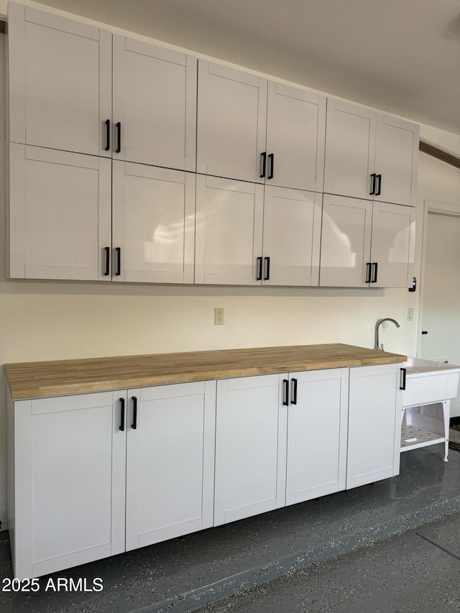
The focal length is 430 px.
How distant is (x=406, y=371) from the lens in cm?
296

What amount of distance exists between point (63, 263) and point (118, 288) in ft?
1.57

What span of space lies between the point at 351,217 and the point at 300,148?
59cm

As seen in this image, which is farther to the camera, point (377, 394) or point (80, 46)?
point (377, 394)

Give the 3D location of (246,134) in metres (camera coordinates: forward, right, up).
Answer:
(2.49, 0.10, 1.00)

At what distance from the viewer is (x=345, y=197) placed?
288 cm

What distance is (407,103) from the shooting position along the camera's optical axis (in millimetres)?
3385

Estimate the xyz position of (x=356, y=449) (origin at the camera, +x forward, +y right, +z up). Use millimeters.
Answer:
(2629, 778, -877)

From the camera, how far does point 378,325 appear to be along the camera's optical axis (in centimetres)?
356

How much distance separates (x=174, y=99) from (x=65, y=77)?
1.78 feet

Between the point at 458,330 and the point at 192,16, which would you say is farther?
the point at 458,330

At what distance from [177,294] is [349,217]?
1.28 meters

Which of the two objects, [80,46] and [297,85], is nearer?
[80,46]

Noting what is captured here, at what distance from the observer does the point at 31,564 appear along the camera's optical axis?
5.74 ft

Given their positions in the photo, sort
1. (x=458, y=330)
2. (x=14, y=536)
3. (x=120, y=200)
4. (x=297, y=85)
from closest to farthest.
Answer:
(x=14, y=536), (x=120, y=200), (x=297, y=85), (x=458, y=330)

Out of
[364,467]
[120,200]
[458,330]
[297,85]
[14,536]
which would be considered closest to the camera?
[14,536]

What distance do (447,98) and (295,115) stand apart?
1450 mm

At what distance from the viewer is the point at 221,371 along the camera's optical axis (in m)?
2.13

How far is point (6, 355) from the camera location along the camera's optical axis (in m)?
2.23

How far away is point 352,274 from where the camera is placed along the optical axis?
2943mm

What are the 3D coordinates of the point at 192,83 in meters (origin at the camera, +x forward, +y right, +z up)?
(2.30, -0.20, 1.20)

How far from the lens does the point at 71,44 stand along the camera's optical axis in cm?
200

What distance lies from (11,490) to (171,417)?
850 mm
